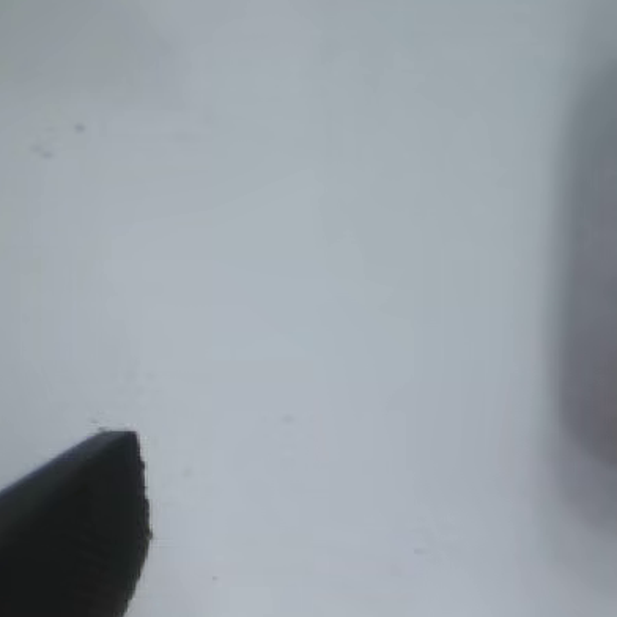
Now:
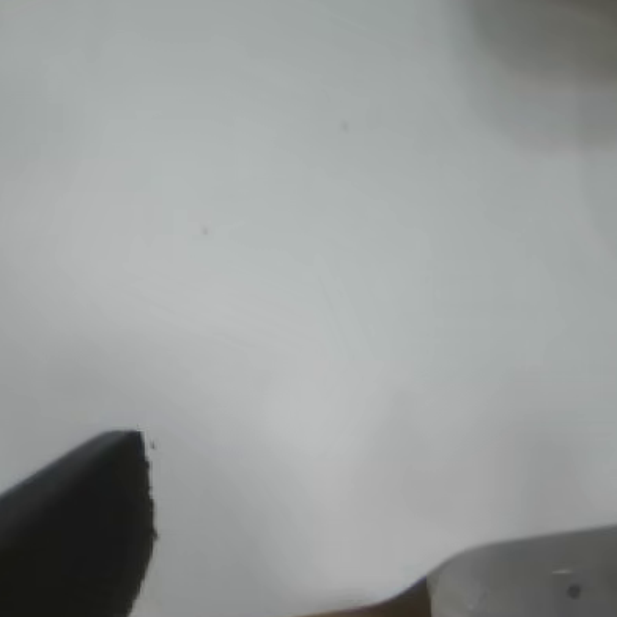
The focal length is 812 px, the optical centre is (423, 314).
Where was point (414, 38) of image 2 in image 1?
[482, 561]
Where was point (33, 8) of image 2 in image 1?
hidden
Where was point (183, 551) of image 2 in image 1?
out of view
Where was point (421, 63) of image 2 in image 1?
[484, 582]
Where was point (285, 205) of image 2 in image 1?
out of view
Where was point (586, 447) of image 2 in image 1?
out of view
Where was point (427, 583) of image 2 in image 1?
out of view
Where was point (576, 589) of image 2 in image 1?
out of view
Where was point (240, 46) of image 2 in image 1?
[313, 553]
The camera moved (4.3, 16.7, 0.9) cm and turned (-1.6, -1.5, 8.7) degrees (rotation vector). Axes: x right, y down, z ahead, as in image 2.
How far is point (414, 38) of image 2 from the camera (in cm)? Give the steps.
In image 1: (482, 561)
Lens distortion: small
Without the rotation = (482, 561) rotated by (1.6, 1.5, -8.7) degrees = (538, 524)
Shift in y = 524 - 38 = 486 px
Pixels from centre = 524 - 314 = 210 px
Depth = (focal length · move down - pixels from centre · move ahead) / shift = (812 · 16.7 - 210 · 0.9) / 486 = (13560.4 - 189) / 486 = 13371.4 / 486 = 27.5 cm
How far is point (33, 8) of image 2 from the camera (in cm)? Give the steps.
In image 1: hidden, so can't triangulate
Depth ≈ 26.2 cm
